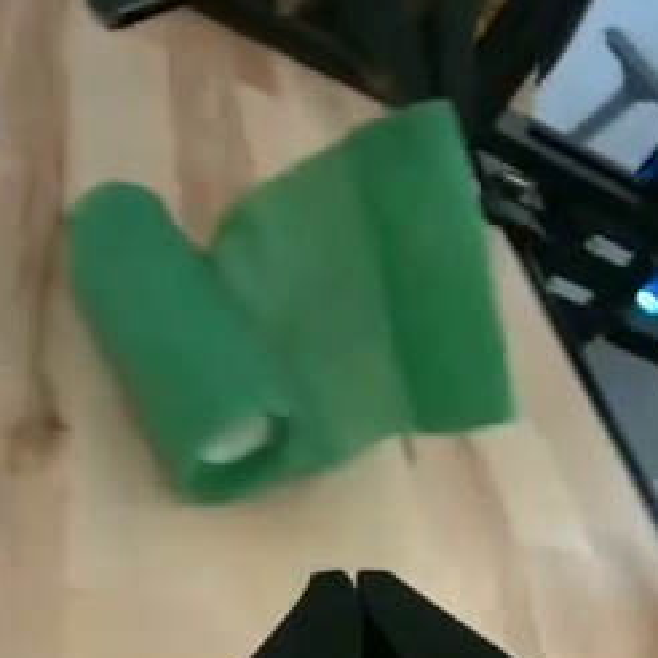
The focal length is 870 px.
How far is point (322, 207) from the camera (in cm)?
27.4
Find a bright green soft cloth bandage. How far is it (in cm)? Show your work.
Position in the image: (303, 343)
Edges: (108, 357), (487, 262)
Apparent size = √((487 − 108)² + (357 − 262)²) = 391 px
Real size ≈ 12.2 cm
Distance from the camera = focal length × real size ÷ apparent size = 870 × 12.2 ÷ 391 = 27.1 cm
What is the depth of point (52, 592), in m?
0.22
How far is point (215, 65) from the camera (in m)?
0.50
